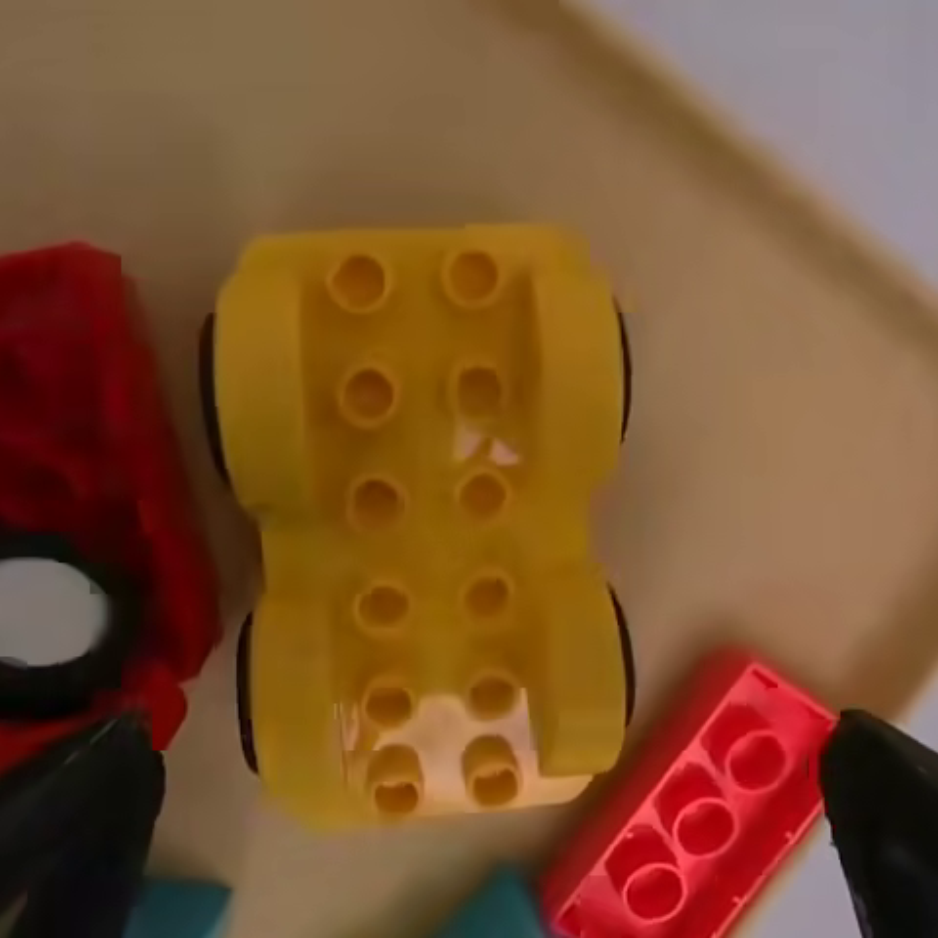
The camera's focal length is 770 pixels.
<question>When a scanner sweeps this picture from top to bottom, does it reach the red vehicle later than the red brick at (692, 802)?
A: no
B: yes</question>
<answer>A: no</answer>
<question>Would moving the red vehicle leftward in the camera view bring it horizontally closer to the red brick at (692, 802)?
A: no
B: yes</question>
<answer>A: no</answer>
<question>If a tool sweeps the red vehicle rightward in the camera image, does the red vehicle get closer to the red brick at (692, 802)?
A: no
B: yes</question>
<answer>B: yes</answer>
<question>Would a line sliding down from the top of the photo reach the red vehicle before the red brick at (692, 802)?
A: no
B: yes</question>
<answer>B: yes</answer>
